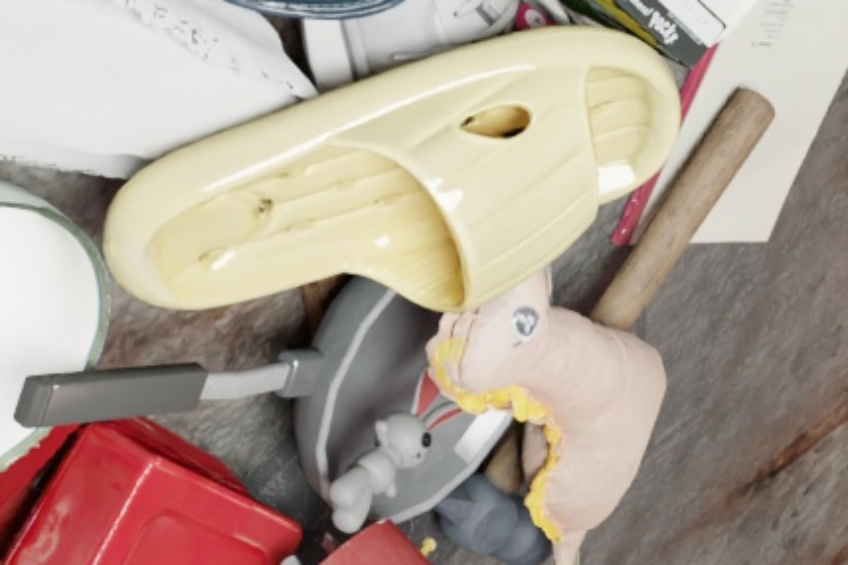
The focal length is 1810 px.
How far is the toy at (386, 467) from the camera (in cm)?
91.0
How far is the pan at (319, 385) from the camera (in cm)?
89.0
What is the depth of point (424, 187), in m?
0.725
